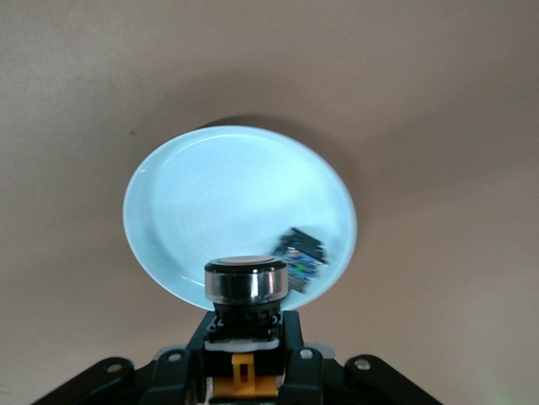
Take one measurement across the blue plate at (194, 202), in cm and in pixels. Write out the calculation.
Actual size ≈ 18.5 cm
Opposite edges: (123, 218), (356, 218)
Size in pixels = 356 - 123 = 233 px
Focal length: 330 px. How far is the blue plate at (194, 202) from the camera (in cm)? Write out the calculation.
Depth = focal length × actual size / size in pixels = 330 × 18.5 / 233 = 26.2 cm
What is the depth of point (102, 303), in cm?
33.9
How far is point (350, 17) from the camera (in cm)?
20.0
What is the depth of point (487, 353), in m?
0.359
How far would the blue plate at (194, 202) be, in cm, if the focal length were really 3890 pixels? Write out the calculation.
Depth = focal length × actual size / size in pixels = 3890 × 18.5 / 233 = 308.9 cm
